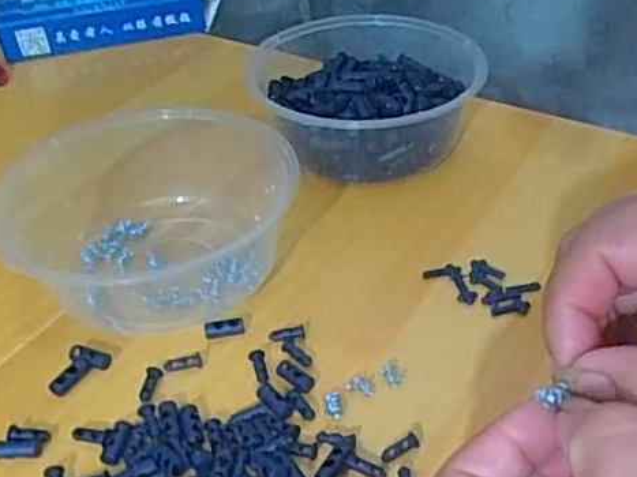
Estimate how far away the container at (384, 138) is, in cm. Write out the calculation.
Edges: (247, 81), (486, 81)
Real size ≈ 15.1 cm
Apparent size = 486 - 247 = 239 px
Focal length ≈ 760 px
Distance = focal length · real size / apparent size = 760 · 15.1 / 239 = 48.0 cm
